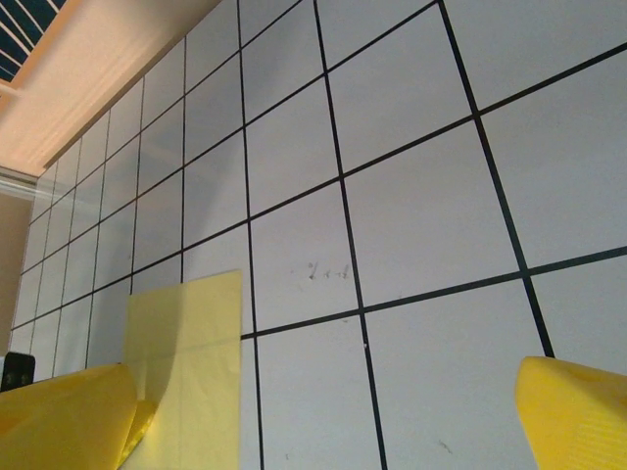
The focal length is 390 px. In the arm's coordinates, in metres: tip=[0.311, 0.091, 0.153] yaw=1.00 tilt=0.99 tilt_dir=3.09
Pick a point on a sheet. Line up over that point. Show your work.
Sheet: at (191, 363)
Spot straight below the gripper: (489, 377)
Error right in the image ~ -0.255 m
Error up in the image ~ 0.016 m
Image right, in the arm's axes = (cos(yaw), sin(yaw)) = (cos(1.00), sin(1.00)) = (0.540, 0.841)
Image up, in the arm's axes = (-sin(yaw), cos(yaw)) = (-0.841, 0.540)
Move = error right * image right + error up * image up = -0.255 * (0.540, 0.841) + 0.016 * (-0.841, 0.540) = (-0.151, -0.206) m
Target = tip + move = (0.311, 0.091) + (-0.151, -0.206) = (0.160, -0.115) m
Length of the move = sqrt((-0.151)**2 + (-0.206)**2) = 0.255 m
Lined up to begin with (within 0.02 m)? 0.255 >= 0.02, so no
